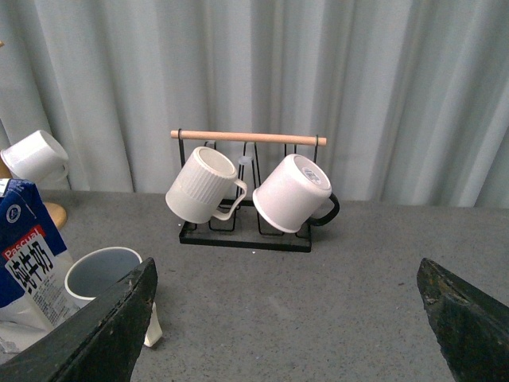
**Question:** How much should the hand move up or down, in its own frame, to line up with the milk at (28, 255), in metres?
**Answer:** down: 0.132 m

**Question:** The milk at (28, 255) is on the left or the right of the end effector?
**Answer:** left

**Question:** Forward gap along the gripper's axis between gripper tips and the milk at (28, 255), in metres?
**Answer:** 0.156 m

